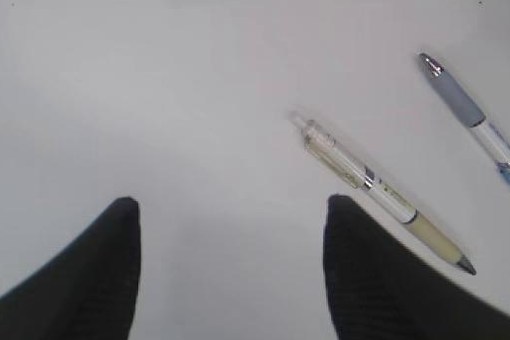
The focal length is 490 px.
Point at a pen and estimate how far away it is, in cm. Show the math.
Location: (324, 146)
Opposite edges: (290, 118), (475, 273)
Apparent span = sqrt((475 - 290)**2 + (273 - 118)**2) = 241 px
Physical span ~ 14.6 cm
Depth = focal length * physical span / apparent span = 490 * 14.6 / 241 = 29.7 cm
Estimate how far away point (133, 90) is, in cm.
28.0
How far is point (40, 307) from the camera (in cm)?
7.3
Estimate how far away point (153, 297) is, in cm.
27.2
